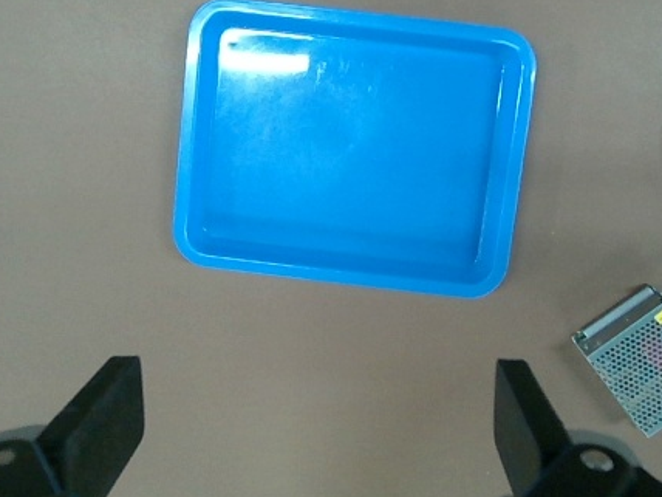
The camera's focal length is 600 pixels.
(1) will need to grip the blue tray near <353, 143>, how wide is it
(in m)
Solution: I'd put it at 0.335 meters.
